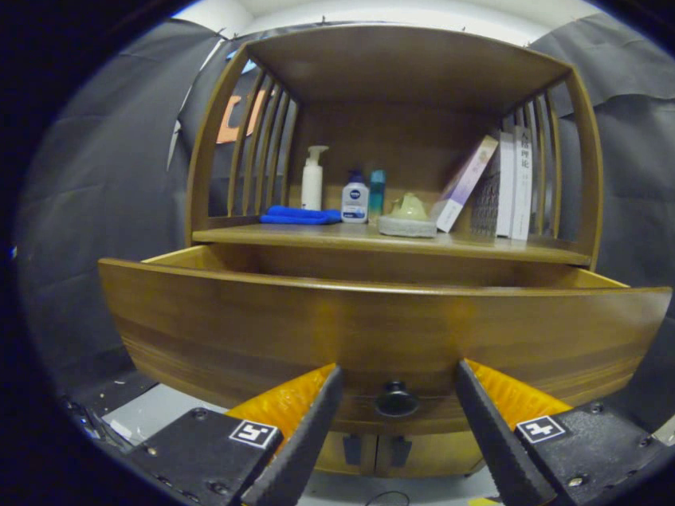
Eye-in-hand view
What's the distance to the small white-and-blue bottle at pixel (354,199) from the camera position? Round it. 58 cm.
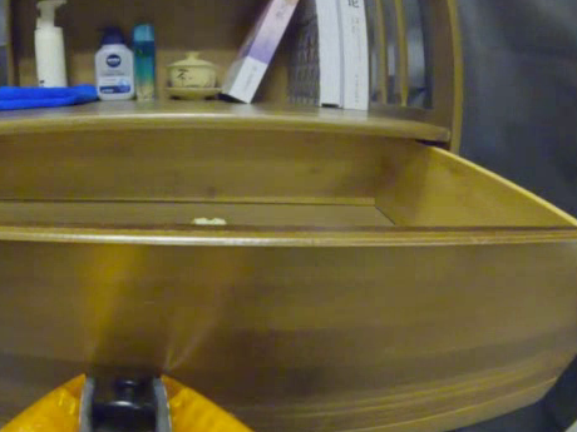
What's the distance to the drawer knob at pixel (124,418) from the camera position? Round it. 11 cm.
